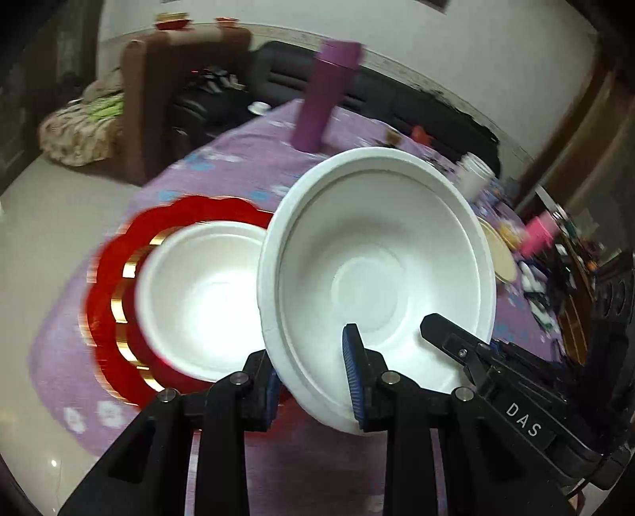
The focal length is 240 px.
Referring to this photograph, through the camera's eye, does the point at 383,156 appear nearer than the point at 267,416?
No

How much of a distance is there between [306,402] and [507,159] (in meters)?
2.181

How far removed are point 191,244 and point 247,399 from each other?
13.9 centimetres

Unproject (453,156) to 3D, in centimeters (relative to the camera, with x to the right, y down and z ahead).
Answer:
(88.2, -71.2, 128.4)

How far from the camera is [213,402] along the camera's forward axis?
0.066m

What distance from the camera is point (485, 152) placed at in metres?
1.215

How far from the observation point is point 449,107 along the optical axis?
3.929 ft

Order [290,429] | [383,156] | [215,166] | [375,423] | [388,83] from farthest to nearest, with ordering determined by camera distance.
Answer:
[388,83] → [215,166] → [290,429] → [383,156] → [375,423]

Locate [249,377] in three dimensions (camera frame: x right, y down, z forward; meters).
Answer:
(-0.024, 0.040, 0.080)

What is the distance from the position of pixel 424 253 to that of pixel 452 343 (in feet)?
0.227

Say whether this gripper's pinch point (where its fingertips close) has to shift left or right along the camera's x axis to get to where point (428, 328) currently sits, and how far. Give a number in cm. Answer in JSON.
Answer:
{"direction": "right", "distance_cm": 7.5}

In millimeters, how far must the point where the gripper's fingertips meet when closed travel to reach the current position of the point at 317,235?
53

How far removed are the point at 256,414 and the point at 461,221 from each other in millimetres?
164

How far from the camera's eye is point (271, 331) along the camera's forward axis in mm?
92

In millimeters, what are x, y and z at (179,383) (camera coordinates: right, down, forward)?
(-96, 81, 137)

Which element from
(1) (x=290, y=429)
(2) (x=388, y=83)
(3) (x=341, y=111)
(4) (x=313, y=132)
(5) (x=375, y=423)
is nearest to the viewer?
(5) (x=375, y=423)

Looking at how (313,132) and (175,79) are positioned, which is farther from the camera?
(175,79)

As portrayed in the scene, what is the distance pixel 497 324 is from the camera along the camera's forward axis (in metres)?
0.314

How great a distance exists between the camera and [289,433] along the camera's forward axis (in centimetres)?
16.0

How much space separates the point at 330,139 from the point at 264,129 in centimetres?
14.3

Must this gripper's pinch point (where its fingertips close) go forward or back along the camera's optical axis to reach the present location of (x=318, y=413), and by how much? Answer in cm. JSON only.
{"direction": "back", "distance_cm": 3.7}

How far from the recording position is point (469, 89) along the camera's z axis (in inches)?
43.38

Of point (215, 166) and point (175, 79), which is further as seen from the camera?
point (175, 79)

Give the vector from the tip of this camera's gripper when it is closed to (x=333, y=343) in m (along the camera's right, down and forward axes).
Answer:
(0.010, 0.010, 0.006)

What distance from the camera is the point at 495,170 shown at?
1.258 m

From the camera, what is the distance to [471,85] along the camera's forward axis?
1.072 metres

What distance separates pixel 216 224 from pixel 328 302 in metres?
0.110
